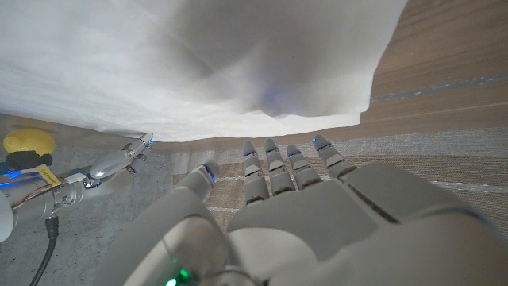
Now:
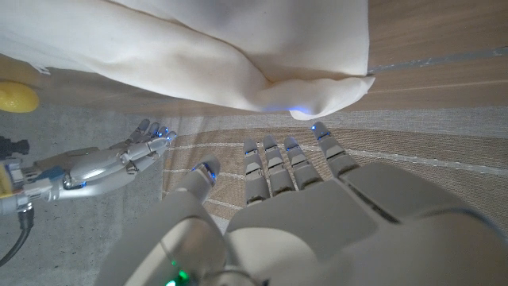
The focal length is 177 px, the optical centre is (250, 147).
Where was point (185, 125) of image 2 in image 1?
[195, 159]
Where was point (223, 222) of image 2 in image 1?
hidden
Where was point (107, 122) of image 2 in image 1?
hidden
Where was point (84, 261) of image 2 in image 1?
out of view
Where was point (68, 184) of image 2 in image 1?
moved
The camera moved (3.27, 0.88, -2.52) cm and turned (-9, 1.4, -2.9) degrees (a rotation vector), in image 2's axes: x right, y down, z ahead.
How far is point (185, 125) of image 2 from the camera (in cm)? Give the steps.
In image 1: (195, 159)
Lens distortion: small
Without the rotation = (195, 159) rotated by (9, -1.4, 2.9) degrees = (190, 128)
Parallax in x = 190 - 185 = 5 px, too small to triangulate
Estimated depth ≈ 85.6 cm
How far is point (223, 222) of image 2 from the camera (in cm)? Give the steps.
In image 1: hidden, so can't triangulate
Estimated depth ≈ 69.5 cm
